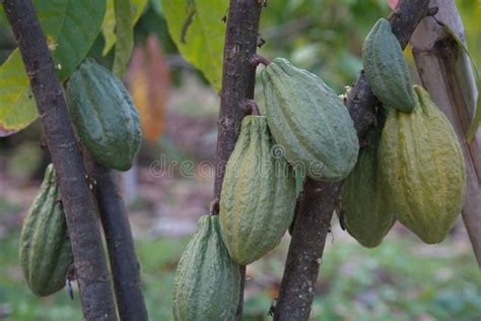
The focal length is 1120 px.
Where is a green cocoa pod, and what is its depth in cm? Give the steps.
Position in the image: (423, 170)
Endpoints: (415, 86), (433, 243)
Apparent span = √((433 − 415)² + (243 − 86)²) = 158 px
Real span ≈ 14.9 cm
Depth = focal length × real span / apparent span = 1120 × 14.9 / 158 = 105.6 cm
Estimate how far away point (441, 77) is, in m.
1.169
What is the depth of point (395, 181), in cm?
106.2
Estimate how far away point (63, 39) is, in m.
1.135
